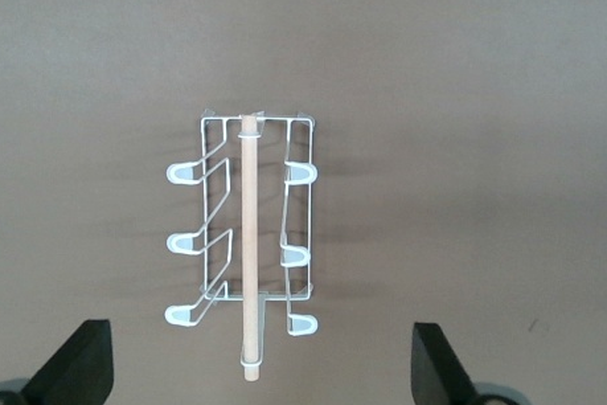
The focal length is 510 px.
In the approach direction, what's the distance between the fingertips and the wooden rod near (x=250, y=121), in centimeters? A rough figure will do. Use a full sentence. The fingertips would draw even with the wooden rod near (x=250, y=121) after a forward move of 29 cm.
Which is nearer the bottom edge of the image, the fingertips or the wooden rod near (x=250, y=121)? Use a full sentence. The fingertips are nearer the bottom of the image than the wooden rod near (x=250, y=121).
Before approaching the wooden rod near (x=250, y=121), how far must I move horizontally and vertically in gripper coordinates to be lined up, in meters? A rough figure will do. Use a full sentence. To line the gripper up with the wooden rod near (x=250, y=121) in its own frame, it should move 0.03 m left and 0.07 m up.
